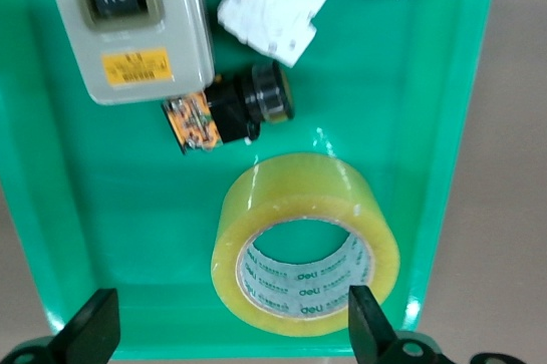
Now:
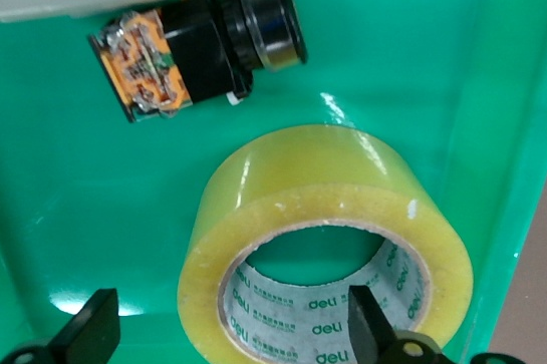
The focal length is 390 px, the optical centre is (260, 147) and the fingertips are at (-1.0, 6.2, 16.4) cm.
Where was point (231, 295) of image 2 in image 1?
[244, 267]
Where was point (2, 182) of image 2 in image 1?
[89, 188]
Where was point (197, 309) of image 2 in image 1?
[223, 272]
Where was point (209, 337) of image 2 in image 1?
[230, 292]
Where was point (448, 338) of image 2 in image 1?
[386, 295]
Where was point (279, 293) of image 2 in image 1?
[277, 268]
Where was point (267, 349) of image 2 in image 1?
[268, 303]
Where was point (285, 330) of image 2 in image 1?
[280, 292]
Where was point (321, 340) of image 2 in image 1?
[305, 299]
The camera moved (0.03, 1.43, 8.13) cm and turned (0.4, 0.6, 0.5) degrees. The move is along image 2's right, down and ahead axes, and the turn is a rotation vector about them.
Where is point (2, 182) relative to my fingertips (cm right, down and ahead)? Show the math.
In image 1: (89, 188)
Lens distortion: small
With the camera's turn undone = (89, 188) rotated by (-0.4, -0.6, -0.5) degrees = (84, 192)
Shift in x = 84 - 2 = 82 px
Pixels from centre = 84 - 260 = -176 px
Depth = (focal length · move right - pixels from centre · move ahead) / shift = (390 · 0.03 - (-176) · 8.13) / 82 = (11.7 - (-1430.88)) / 82 = 1442.58 / 82 = 17.6 cm
Right of the camera ≈ -11.8 cm
Down from the camera ≈ 1.6 cm
Offset = (right, down, depth) - fingertips = (-11.8, 1.6, 17.6) - (-1.0, 6.2, 16.4) = (-10.8, -4.6, 1.2) cm
Would the fingertips close on that exact spot? no
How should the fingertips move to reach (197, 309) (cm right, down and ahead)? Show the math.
In image 1: (223, 272)
Lens distortion: small
With the camera's turn undone = (223, 272) rotated by (-0.4, -0.6, -0.5) degrees = (220, 275)
Shift in y = 275 - 309 = -34 px
Pixels from centre = 275 - 147 = 128 px
Depth = (focal length · move down - pixels from centre · move ahead) / shift = (390 · 1.43 - 128 · 8.13) / (-34) = (557.7 - 1040.64) / (-34) = -482.94 / (-34) = 14.2 cm
Right of the camera = (x - centre x) · depth / focal length = (197 - 260) · 14.2 / 390 = -2.3 cm
Down from the camera = (y - centre y) · depth / focal length = (309 - 147) · 14.2 / 390 = 5.9 cm
Offset = (right, down, depth) - fingertips = (-2.3, 5.9, 14.2) - (-1.0, 6.2, 16.4) = (-1.3, -0.3, -2.2) cm
Would the fingertips close on that exact spot? yes
